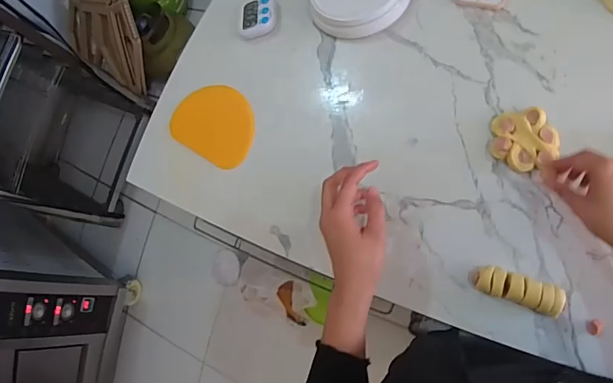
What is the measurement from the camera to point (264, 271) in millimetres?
1131

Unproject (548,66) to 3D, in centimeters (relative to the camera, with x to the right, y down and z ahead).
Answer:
(29.0, -16.2, 49.2)

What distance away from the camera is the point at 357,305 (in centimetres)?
42.3

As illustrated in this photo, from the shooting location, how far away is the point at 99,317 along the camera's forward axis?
1.455 m

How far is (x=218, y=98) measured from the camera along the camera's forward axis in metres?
0.647

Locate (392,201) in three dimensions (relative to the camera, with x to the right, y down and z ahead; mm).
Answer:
(102, 12, 532)

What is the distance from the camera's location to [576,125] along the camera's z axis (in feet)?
1.528

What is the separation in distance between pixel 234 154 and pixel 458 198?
11.94 inches

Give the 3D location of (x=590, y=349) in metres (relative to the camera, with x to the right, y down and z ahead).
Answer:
(0.306, 0.178, 0.409)

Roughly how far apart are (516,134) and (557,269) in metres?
0.162

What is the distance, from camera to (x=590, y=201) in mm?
365

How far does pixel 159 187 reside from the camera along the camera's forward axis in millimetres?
653

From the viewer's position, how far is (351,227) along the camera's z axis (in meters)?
0.436

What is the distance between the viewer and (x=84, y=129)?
2141mm
